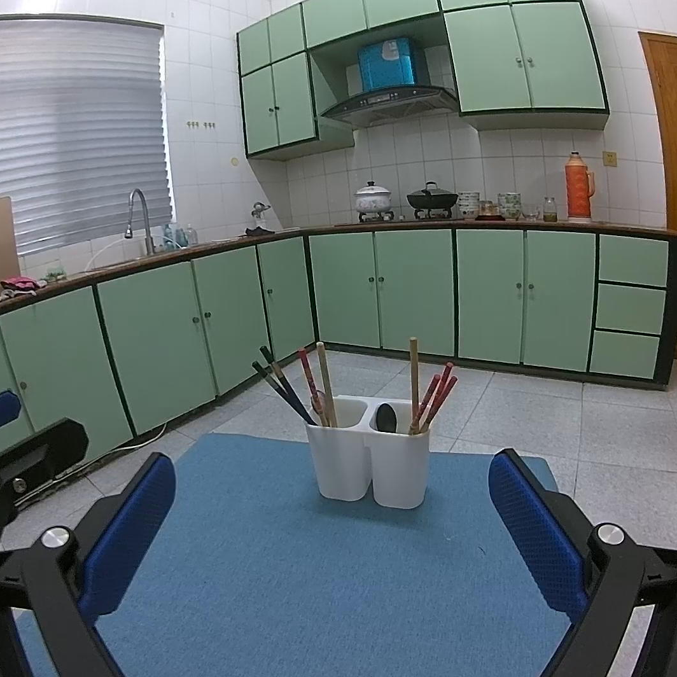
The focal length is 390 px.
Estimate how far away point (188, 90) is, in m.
2.05
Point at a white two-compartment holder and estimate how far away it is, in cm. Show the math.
Position in the image: (354, 455)
Edge pixels: (310, 447), (428, 456)
Size in pixels = √((428 - 310)² + (456 - 447)²) = 118 px
True size ≈ 14.3 cm
Depth = focal length × true size / size in pixels = 390 × 14.3 / 118 = 47.3 cm
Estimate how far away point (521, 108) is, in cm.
151.4
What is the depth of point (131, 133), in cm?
180.5
